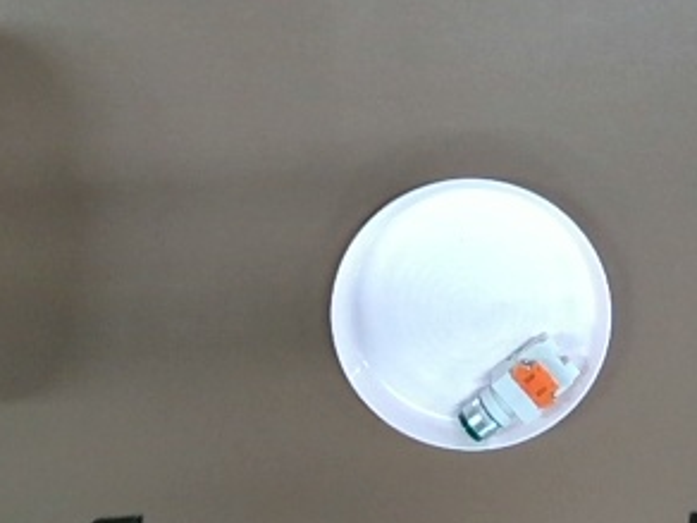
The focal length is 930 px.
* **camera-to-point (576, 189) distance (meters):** 0.595
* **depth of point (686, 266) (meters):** 0.595
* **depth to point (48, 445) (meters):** 0.692
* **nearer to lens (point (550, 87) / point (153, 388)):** point (550, 87)
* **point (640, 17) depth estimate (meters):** 0.564
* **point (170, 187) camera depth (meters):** 0.637
